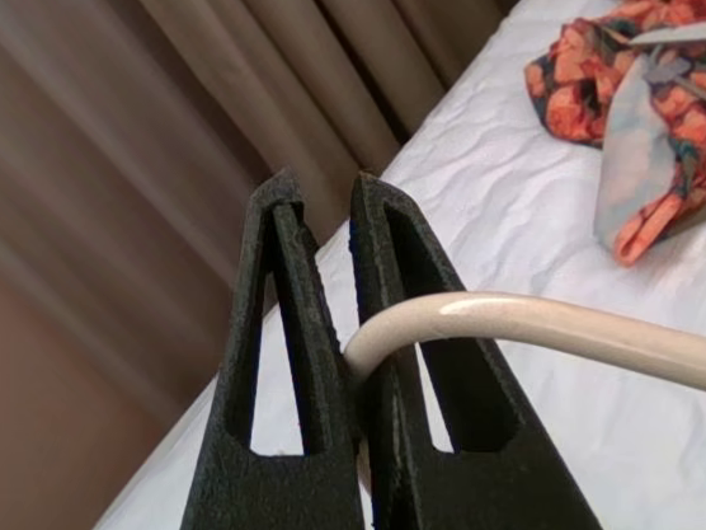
Please compute the straight-line distance between point (311, 93) and point (629, 202).
(a) 46 centimetres
(b) 102 centimetres
(c) 31 centimetres
(d) 69 centimetres
Answer: (b) 102 centimetres
Of point (629, 202) and point (165, 50), which has the smaller depth?
(a) point (165, 50)
(b) point (629, 202)
Answer: (b) point (629, 202)
how far away is point (165, 50) from point (203, 148)
(a) 22 centimetres
(b) 12 centimetres
(c) 69 centimetres
(d) 38 centimetres
Answer: (a) 22 centimetres
Quick one: depth of point (311, 93)?
(a) 170 centimetres
(b) 88 centimetres
(c) 330 centimetres
Answer: (a) 170 centimetres
